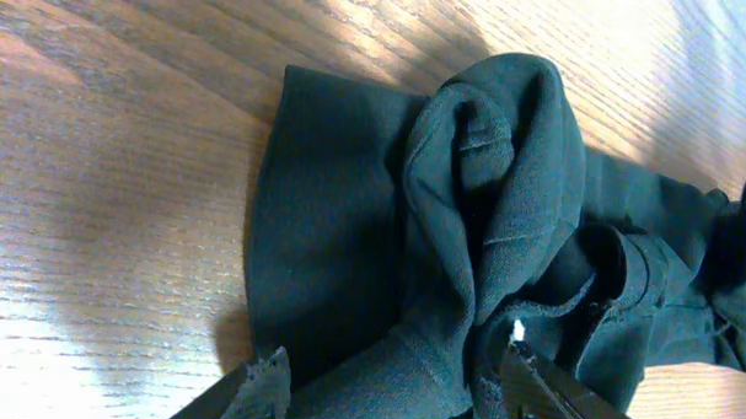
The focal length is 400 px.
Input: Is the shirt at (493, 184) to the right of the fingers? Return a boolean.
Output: true
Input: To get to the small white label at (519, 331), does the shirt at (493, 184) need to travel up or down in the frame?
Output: down
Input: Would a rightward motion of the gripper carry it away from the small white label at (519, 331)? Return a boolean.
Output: false
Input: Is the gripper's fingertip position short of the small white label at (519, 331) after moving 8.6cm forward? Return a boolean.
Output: false
